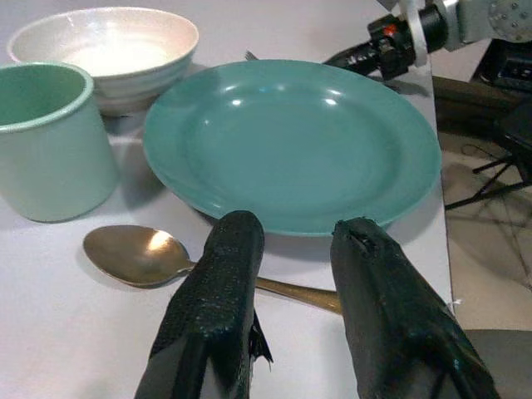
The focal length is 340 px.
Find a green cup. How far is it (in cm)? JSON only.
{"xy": [58, 165], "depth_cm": 20.9}
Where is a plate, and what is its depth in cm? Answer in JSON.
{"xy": [303, 145], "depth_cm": 29.8}
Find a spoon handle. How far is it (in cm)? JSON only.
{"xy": [326, 299], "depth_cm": 20.3}
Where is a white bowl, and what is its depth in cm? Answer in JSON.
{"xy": [135, 50], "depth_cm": 36.1}
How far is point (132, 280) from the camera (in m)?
0.206
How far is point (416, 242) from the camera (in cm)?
23.8
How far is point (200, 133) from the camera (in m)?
0.296
